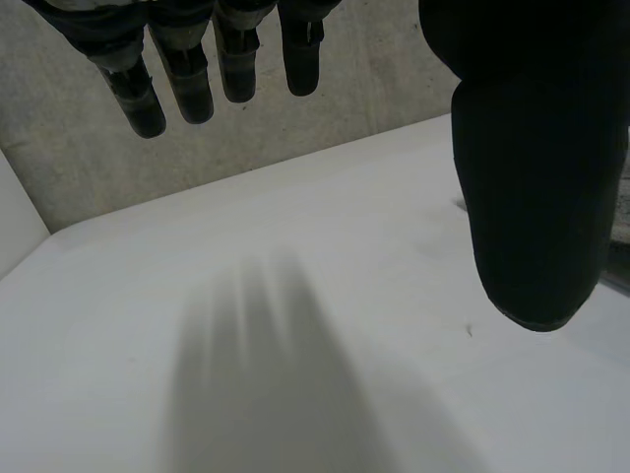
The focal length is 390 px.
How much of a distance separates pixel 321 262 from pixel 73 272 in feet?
0.974

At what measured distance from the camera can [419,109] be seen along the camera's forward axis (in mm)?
683

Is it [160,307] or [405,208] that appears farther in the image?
[405,208]

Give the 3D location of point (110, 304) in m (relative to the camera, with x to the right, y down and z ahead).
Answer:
(-0.173, 0.055, 0.324)

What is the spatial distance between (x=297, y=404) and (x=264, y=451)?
26 mm

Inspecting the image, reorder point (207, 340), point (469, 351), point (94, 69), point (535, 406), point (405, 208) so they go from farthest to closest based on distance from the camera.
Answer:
1. point (94, 69)
2. point (405, 208)
3. point (207, 340)
4. point (469, 351)
5. point (535, 406)

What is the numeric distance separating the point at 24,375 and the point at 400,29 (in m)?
0.660

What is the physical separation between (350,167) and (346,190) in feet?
0.310

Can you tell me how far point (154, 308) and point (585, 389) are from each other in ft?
0.898

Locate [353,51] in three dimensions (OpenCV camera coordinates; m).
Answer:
(0.061, -0.304, 0.622)

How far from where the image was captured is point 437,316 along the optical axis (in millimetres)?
211

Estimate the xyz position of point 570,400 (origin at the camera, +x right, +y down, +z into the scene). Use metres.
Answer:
(0.098, 0.062, 0.148)

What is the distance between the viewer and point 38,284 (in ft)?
1.362

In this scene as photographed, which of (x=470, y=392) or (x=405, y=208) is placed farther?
(x=405, y=208)

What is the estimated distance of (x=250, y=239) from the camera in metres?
0.379

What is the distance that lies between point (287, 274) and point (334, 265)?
3.6cm

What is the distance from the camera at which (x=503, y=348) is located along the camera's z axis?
0.179m

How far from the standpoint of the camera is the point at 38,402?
22.9cm

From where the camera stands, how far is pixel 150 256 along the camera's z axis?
406 millimetres

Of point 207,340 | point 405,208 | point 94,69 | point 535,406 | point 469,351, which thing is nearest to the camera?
point 535,406

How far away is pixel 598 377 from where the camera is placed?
0.154m

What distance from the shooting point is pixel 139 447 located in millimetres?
178

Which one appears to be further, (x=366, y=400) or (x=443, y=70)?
(x=443, y=70)
